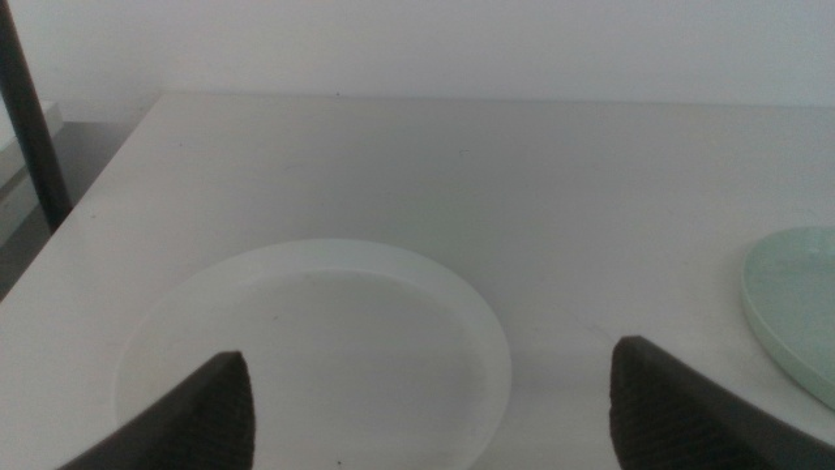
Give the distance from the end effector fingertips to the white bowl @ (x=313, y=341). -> About 8.8 inches
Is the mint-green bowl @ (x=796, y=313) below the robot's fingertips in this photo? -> No
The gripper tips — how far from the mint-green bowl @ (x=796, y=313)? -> About 13.5 inches
